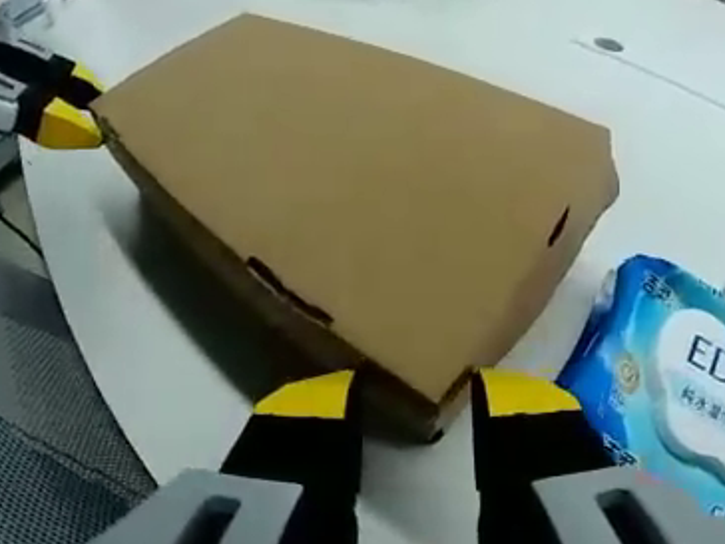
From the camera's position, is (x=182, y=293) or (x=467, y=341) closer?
(x=467, y=341)

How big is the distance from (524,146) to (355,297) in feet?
0.318

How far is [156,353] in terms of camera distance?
0.755 ft

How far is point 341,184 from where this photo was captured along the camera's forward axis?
15.7 cm

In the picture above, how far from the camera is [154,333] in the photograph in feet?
0.781

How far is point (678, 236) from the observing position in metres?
0.232

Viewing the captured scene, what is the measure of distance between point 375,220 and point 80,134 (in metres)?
0.210

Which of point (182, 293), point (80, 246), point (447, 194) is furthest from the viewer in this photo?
point (80, 246)

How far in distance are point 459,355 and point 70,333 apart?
268mm

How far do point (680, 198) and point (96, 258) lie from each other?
0.451 meters

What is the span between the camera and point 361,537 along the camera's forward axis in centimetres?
16.7

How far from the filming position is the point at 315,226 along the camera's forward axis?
0.480ft

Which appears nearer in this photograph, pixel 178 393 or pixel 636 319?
pixel 636 319

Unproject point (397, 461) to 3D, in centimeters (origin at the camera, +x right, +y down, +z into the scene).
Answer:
(1.4, 9.2, 18.7)

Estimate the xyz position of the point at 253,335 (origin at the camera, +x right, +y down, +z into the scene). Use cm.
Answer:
(-6.2, 3.8, 23.3)

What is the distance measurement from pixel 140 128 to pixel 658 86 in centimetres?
48.1

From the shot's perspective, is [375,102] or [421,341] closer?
[421,341]

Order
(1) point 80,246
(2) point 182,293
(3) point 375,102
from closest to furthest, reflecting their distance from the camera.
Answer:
(3) point 375,102 → (2) point 182,293 → (1) point 80,246

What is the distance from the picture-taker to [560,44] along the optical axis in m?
0.401

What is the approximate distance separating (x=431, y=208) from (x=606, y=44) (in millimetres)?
452

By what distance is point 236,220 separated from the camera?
152mm

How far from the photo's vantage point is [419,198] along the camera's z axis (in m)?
0.149

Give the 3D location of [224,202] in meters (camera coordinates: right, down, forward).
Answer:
(-0.055, -0.026, 0.157)
